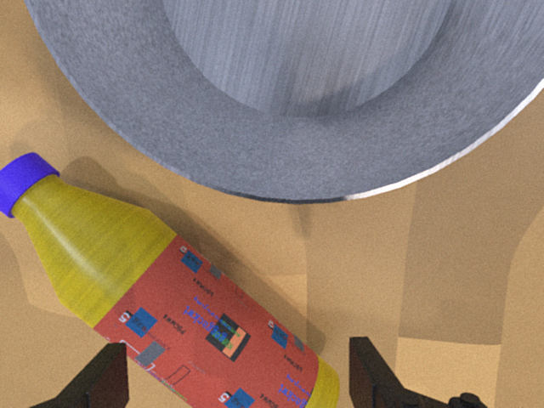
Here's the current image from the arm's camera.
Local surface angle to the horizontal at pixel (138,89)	75°
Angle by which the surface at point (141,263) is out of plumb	42°
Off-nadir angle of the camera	18°
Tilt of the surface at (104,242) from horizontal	46°
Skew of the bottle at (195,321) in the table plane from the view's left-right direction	43°
